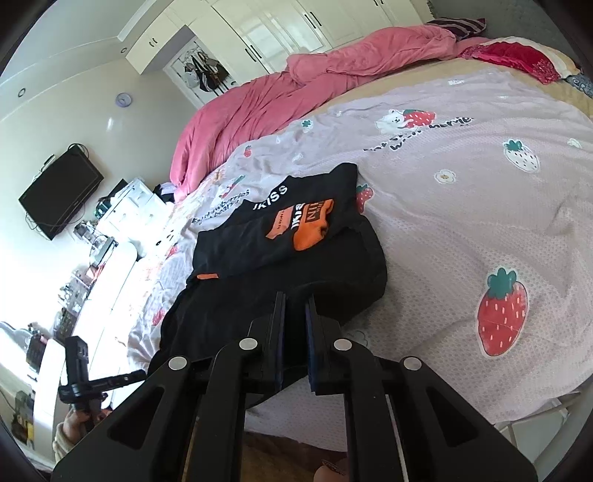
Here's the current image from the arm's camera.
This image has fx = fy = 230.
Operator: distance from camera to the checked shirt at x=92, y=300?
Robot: checked shirt not visible
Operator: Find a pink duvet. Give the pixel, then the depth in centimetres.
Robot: x=296, y=92, 96.8 cm
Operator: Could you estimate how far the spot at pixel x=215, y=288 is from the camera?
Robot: around 37.8 cm
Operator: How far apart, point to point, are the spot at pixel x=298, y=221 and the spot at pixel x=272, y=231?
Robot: around 5.6 cm
